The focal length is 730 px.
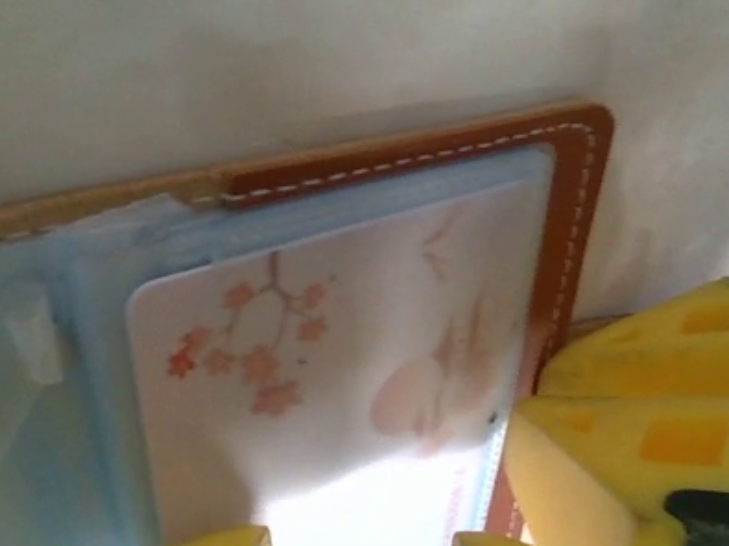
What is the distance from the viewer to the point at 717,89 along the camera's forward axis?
4.63 inches

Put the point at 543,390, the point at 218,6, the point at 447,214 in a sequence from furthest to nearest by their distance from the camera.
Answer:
the point at 543,390
the point at 447,214
the point at 218,6

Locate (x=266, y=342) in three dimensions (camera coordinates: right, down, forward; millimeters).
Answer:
(-12, 8, 86)

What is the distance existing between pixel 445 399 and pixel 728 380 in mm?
42

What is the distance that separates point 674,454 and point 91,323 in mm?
73

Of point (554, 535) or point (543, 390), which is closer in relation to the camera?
point (554, 535)

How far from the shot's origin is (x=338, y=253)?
3.41 inches

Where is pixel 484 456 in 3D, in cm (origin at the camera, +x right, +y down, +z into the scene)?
(2.1, 3.2, 12.5)

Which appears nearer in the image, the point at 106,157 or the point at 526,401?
the point at 106,157

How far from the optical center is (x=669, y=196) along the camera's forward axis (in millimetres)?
125

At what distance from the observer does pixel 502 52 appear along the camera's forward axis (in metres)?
0.09

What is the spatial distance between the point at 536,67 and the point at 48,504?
8.0cm

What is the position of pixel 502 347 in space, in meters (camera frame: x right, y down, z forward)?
(0.022, 0.012, 0.114)

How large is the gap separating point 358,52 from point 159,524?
0.06 m

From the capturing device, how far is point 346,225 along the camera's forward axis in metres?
0.09

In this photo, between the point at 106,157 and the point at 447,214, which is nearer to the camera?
the point at 106,157

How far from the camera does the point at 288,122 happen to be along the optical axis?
0.262ft

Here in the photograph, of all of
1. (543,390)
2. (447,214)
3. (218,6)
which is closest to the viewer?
(218,6)

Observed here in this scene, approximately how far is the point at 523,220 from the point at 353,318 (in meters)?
0.03

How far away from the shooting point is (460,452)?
0.394 feet

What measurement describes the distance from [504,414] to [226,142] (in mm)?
70

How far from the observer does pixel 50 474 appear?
81mm

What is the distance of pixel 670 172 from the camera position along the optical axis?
0.400 ft
